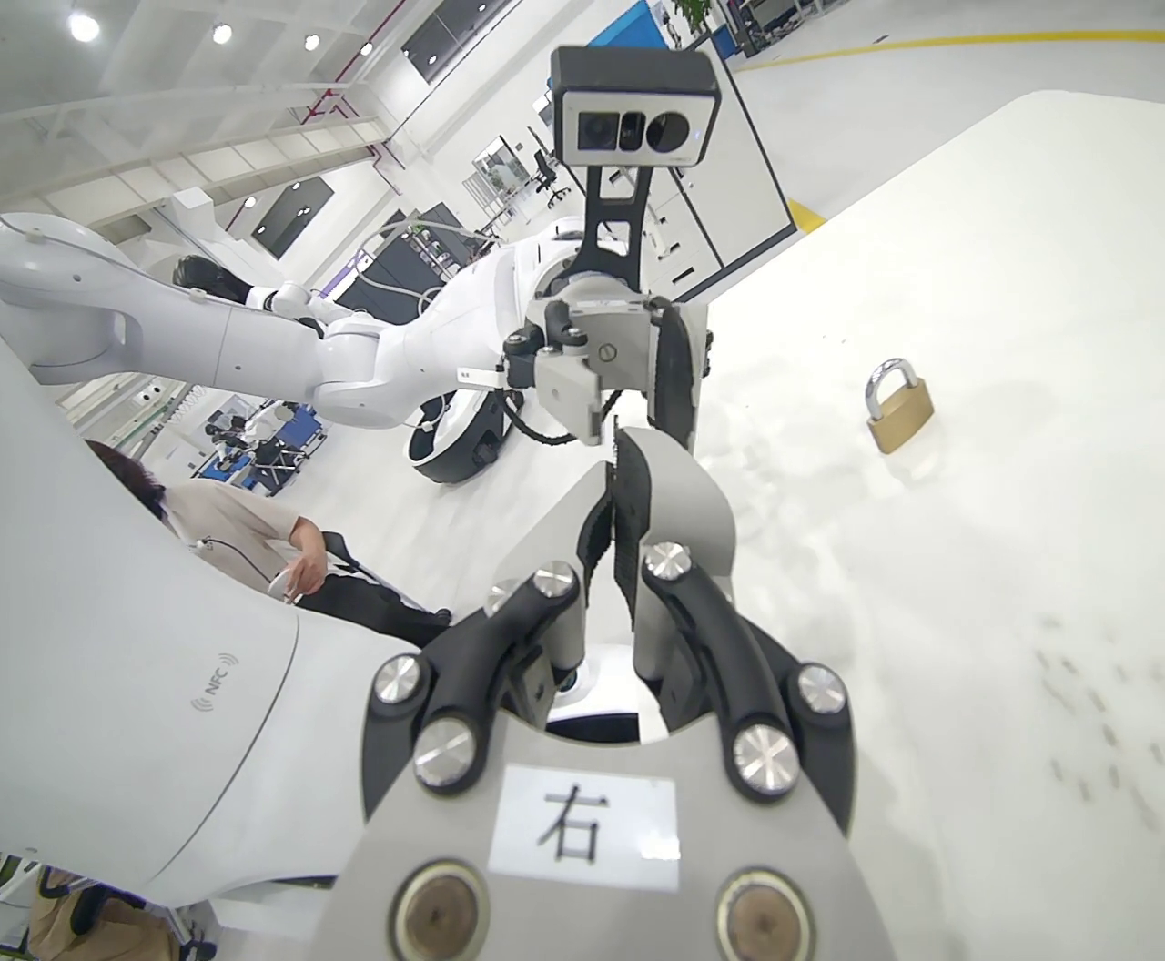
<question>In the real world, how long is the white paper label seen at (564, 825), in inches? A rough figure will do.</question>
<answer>1 in, roughly.</answer>
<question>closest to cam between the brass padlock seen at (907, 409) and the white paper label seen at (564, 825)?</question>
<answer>The white paper label, by the look of it.</answer>
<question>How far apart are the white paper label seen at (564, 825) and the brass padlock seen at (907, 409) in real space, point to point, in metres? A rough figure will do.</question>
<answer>Around 0.32 m.</answer>
